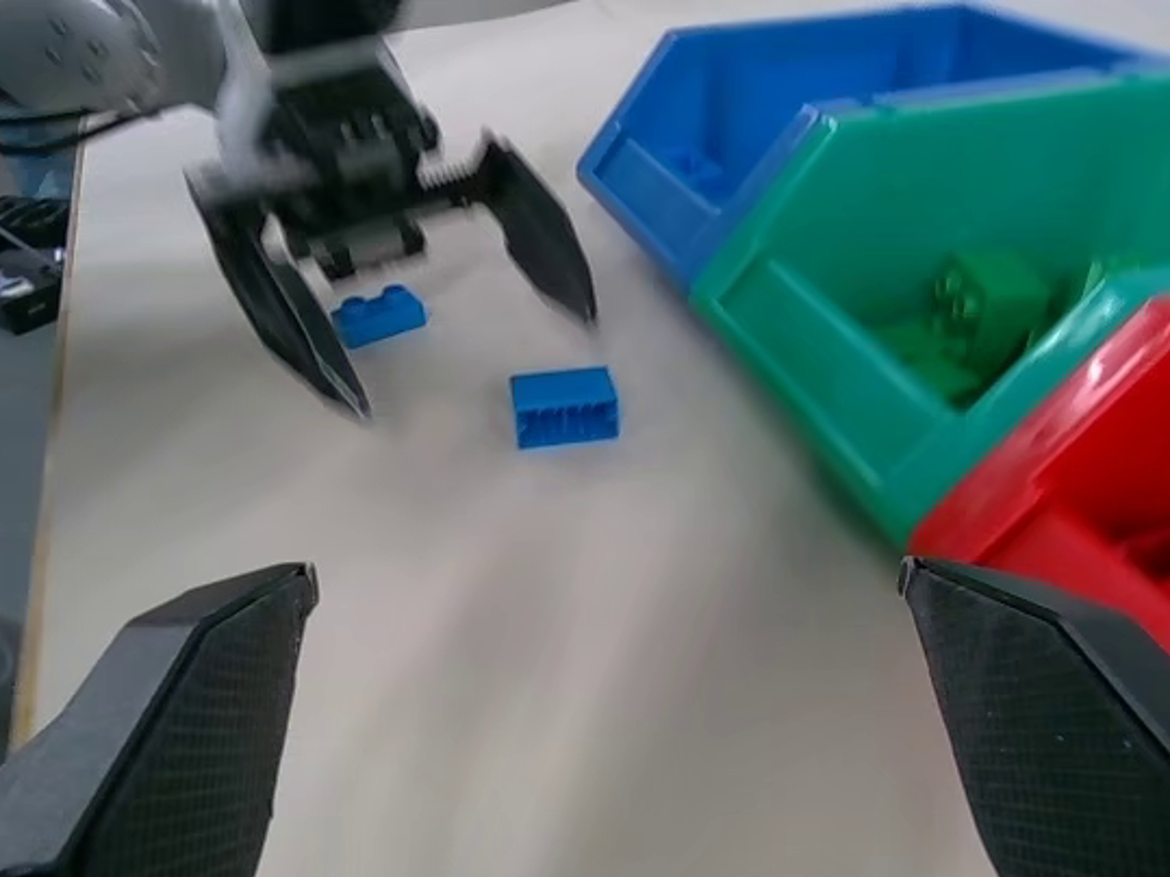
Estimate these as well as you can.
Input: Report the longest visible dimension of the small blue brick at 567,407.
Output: 3.0 cm
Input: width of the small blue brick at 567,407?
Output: 2.2 cm
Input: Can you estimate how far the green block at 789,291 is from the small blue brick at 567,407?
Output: 7.1 cm
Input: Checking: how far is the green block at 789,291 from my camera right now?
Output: 23.9 cm
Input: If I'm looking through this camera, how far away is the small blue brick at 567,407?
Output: 25.6 cm
